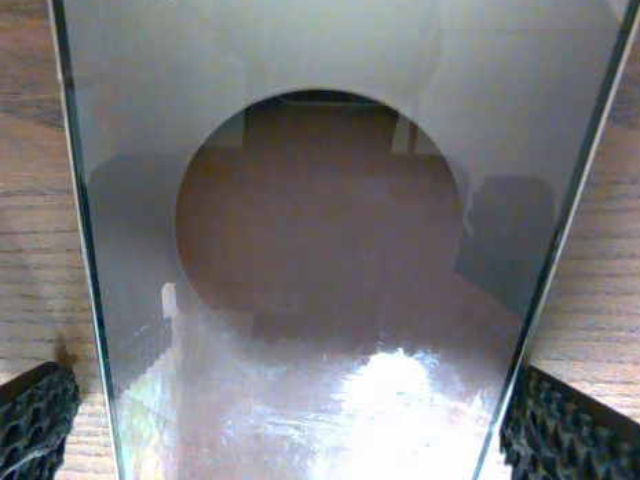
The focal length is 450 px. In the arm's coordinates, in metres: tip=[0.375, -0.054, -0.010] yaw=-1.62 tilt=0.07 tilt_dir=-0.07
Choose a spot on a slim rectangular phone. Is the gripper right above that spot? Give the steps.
Slim rectangular phone: at (333, 134)
Spot straight below the gripper: (285, 390)
Error right in the picture: about 0.006 m
Error up in the picture: about 0.055 m
Picture right, in the arm's axes = (cos(yaw), sin(yaw)) = (cos(-1.62), sin(-1.62)) = (-0.049, -0.999)
Picture up, in the arm's axes = (-sin(yaw), cos(yaw)) = (0.999, -0.049)
Move = error right * picture right + error up * picture up = 0.006 * (-0.049, -0.999) + 0.055 * (0.999, -0.049) = (0.055, -0.009) m
Goal = tip + move = (0.375, -0.054) + (0.055, -0.009) = (0.430, -0.063) m
Length of the move = sqrt(0.055^2 + (-0.009)^2) = 0.056 m
Lined up (within 0.02 m)? 0.056 >= 0.02, so no
